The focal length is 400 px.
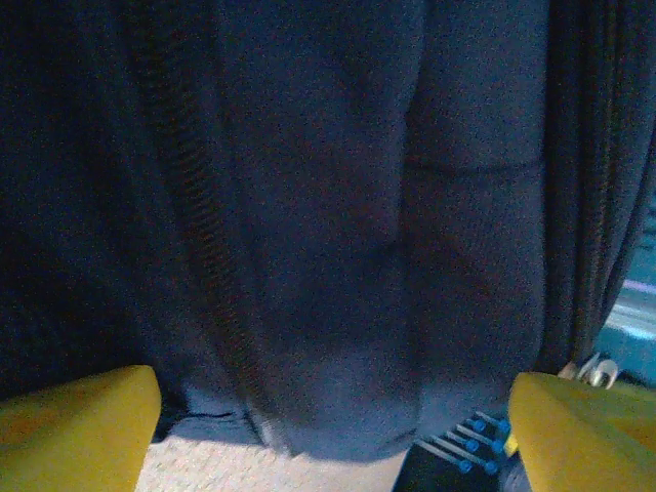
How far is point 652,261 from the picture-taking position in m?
0.612

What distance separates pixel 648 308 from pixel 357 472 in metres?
0.598

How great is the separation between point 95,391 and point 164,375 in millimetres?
25

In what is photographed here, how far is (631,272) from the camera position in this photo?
0.649 metres

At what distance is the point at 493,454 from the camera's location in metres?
0.692

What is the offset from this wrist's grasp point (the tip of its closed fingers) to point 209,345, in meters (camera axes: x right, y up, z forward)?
(-0.031, 0.009, 0.006)

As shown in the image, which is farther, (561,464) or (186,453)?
(186,453)

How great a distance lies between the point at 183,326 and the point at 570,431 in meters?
0.081

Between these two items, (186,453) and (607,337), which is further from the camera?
(607,337)

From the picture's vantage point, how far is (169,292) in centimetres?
9.0

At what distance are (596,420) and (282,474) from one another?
0.315m

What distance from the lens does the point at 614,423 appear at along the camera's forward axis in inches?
2.72

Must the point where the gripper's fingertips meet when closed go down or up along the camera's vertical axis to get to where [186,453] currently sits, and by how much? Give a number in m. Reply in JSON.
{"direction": "down", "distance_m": 0.083}

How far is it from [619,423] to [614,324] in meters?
0.826

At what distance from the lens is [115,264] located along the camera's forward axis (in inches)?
3.30

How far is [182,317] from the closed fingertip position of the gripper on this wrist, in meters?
0.039

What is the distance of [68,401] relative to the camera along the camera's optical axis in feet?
0.237

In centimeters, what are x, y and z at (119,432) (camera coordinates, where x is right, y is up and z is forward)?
(-3.9, -3.5, 7.4)

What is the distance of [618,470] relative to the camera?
0.057m

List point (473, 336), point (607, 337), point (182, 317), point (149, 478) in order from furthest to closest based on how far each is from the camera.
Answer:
1. point (607, 337)
2. point (149, 478)
3. point (473, 336)
4. point (182, 317)

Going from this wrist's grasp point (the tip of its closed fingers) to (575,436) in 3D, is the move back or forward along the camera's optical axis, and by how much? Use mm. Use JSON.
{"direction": "back", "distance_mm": 27}

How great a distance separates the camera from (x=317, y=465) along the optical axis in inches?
15.00

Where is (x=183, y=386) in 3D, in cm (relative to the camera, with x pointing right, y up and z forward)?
(-3.8, -3.7, 10.4)

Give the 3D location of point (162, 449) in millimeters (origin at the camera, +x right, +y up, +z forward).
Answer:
(-87, -107, 208)

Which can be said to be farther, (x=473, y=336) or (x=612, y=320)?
(x=612, y=320)

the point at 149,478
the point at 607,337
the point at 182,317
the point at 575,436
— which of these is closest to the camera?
the point at 575,436

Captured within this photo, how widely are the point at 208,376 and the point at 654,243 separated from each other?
0.699m
